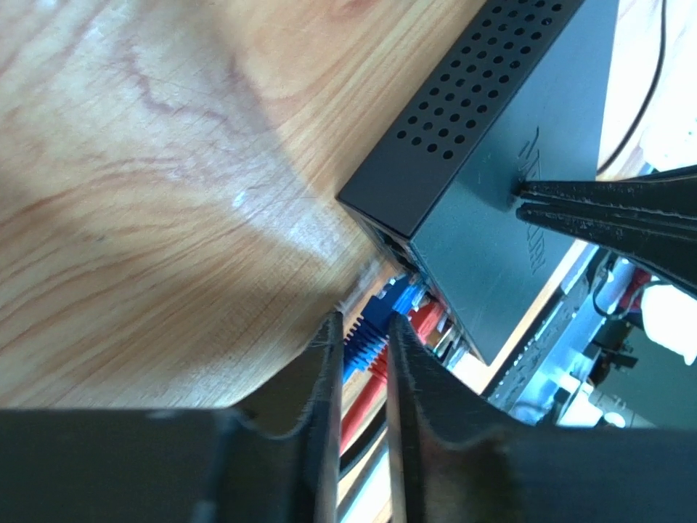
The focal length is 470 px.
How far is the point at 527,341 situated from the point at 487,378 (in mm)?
82

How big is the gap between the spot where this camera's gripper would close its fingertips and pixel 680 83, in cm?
35.8

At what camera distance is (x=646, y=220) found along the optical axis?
119mm

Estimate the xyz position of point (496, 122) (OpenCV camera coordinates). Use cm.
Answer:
(3.7, -3.5, 11.7)

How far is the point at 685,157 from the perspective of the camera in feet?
1.224

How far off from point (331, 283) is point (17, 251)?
82mm

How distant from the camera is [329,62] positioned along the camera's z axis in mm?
100

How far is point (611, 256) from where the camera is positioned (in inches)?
19.56

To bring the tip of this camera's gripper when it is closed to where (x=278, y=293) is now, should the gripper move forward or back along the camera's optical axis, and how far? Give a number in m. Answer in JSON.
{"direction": "back", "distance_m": 0.024}

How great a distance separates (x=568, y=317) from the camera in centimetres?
50.2

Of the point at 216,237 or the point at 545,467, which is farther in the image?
the point at 216,237

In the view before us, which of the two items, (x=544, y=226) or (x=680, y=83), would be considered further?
(x=680, y=83)

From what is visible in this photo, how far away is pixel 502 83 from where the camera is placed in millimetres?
119

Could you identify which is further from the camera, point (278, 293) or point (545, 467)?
point (278, 293)

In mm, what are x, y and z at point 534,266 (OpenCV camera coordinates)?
(83, 2, 205)

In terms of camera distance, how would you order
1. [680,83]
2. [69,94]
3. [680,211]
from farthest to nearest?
[680,83]
[680,211]
[69,94]

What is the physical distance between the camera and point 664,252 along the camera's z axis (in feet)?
0.377

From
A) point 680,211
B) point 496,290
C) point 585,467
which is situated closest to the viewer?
point 585,467

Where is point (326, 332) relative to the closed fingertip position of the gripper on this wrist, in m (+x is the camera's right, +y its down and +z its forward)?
(-0.012, -0.002, -0.026)

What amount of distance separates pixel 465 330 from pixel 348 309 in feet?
0.171

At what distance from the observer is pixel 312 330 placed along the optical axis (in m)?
0.147

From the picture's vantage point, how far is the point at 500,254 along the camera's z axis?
0.540 ft

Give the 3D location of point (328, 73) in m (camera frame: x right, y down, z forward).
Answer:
(-0.004, -0.040, 0.102)

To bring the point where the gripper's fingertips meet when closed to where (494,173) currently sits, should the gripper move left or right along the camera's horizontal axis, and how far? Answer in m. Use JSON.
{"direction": "right", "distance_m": 0.034}

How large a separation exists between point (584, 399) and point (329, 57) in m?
1.165

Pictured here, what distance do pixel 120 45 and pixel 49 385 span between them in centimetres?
6.1
